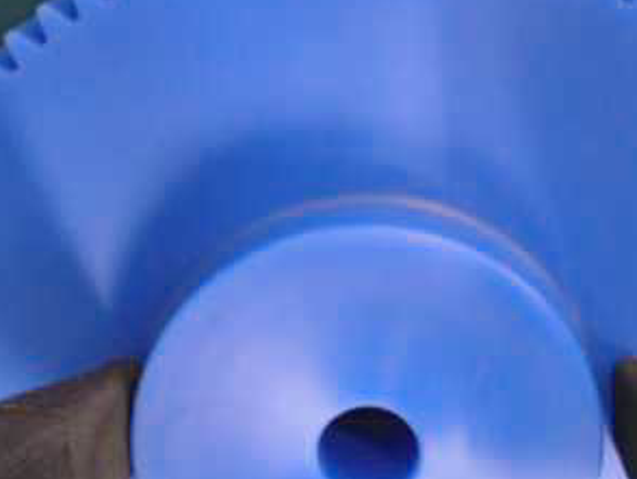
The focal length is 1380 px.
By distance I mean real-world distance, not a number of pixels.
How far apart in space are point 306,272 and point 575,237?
1.30 inches

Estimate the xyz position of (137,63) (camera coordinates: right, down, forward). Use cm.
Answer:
(-2.0, -2.0, 16.0)

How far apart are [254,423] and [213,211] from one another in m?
0.025

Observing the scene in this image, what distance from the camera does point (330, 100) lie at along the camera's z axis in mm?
160

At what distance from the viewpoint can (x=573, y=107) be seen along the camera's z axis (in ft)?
0.522

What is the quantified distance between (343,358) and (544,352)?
2.3 cm

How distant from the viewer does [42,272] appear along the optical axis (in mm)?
165

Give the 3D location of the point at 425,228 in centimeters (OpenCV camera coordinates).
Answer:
(1.2, -0.1, 15.3)

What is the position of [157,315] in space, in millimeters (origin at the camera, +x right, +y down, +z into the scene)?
(-19, 9, 165)

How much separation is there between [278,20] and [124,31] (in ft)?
0.057

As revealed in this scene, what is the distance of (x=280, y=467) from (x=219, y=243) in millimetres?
27

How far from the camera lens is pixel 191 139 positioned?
161mm

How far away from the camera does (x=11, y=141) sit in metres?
0.163

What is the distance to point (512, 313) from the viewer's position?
15.4 centimetres

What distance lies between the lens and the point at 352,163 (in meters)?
0.161

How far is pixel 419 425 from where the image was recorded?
6.25 inches

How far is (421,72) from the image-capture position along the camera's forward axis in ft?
0.522
